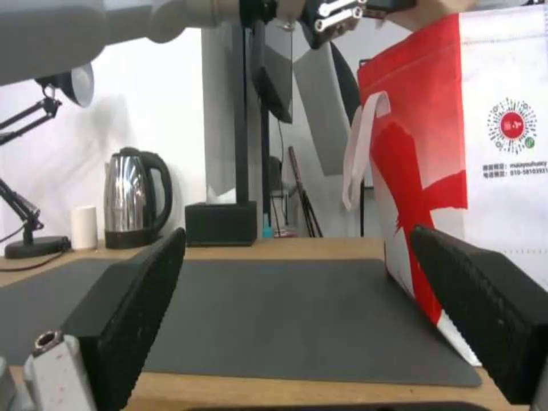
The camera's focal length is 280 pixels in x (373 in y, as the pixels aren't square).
Depth estimate for the black tissue box near <220, 222>, please. Answer: 83 centimetres.
Depth estimate for the bag near <457, 170>, please. Answer: 30 centimetres.
Depth estimate for the surface at <170, 211>, please. Answer: 92 centimetres.
Depth estimate for the surface at <332, 205>, please. Answer: 338 centimetres.
Depth estimate for the surface at <443, 381>, please. Answer: 27 centimetres.
Depth estimate for the surface at <527, 56>, please. Answer: 29 centimetres.
